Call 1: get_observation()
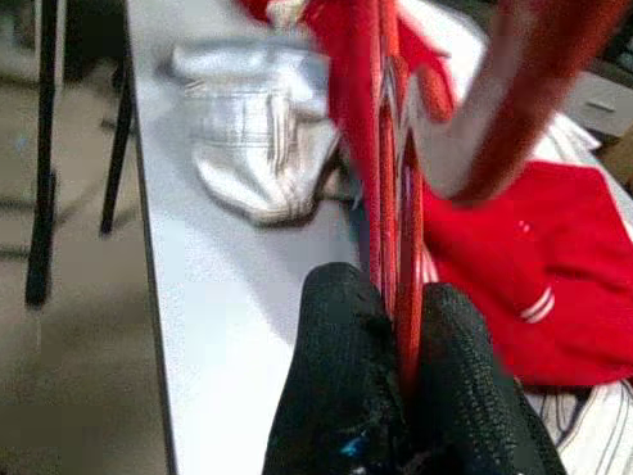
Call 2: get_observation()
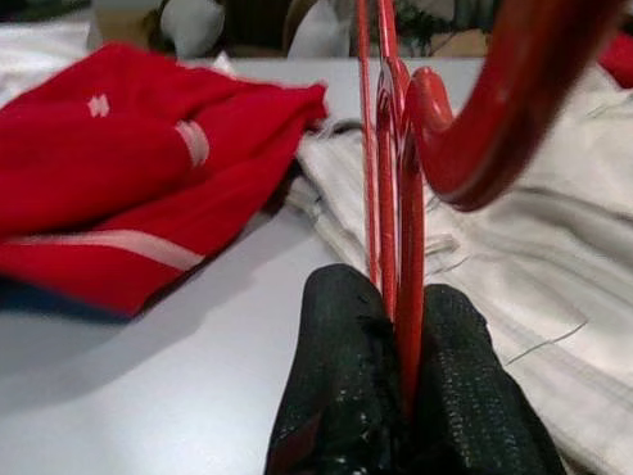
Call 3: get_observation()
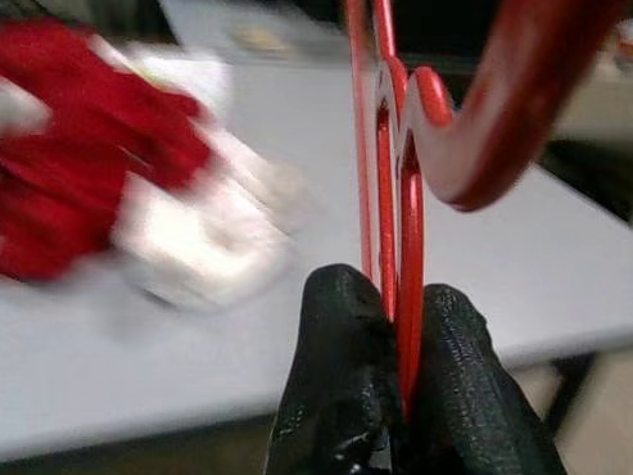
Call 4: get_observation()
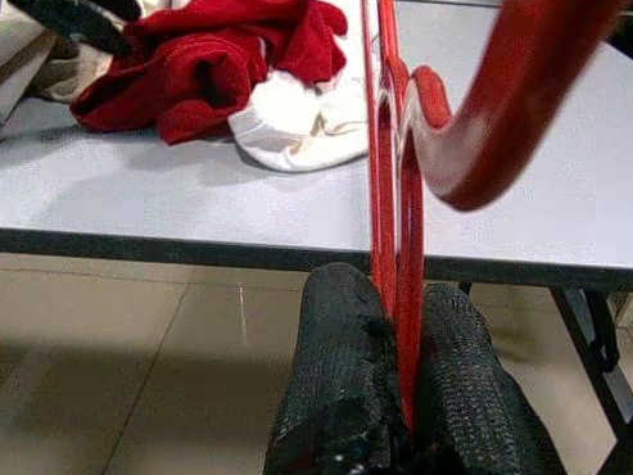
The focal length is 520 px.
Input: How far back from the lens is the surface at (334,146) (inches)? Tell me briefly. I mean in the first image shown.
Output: Looks like 15.4 inches.
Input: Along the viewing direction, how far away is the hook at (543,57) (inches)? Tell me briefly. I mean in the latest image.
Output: Roughly 2.0 inches.
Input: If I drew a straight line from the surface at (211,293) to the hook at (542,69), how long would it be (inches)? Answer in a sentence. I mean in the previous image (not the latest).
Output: My estimate is 10.8 inches.
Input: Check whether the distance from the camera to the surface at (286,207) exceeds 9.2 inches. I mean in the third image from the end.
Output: yes
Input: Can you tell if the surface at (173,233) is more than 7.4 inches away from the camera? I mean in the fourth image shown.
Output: yes
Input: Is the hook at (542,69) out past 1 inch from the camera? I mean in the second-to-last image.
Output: yes
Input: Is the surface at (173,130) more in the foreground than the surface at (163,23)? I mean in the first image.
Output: yes
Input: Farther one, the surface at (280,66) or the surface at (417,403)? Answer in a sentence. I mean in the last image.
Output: The surface at (280,66) is deeper.
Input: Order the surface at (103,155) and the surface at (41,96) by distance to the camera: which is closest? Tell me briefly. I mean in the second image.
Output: Looks like the surface at (103,155).
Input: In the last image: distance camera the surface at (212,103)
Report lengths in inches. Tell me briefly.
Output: Roughly 14.3 inches.
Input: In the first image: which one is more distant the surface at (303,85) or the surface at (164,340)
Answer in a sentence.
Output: The farther one is the surface at (303,85).
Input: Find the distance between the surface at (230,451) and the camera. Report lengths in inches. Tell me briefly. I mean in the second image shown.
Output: 7.9 inches or so.
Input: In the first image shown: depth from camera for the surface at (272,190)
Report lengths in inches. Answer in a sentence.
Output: That's 13.8 inches.
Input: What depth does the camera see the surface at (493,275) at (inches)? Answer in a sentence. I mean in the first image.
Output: The depth is 12.1 inches.
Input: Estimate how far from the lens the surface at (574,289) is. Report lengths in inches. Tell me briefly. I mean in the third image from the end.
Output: Approximately 9.3 inches.
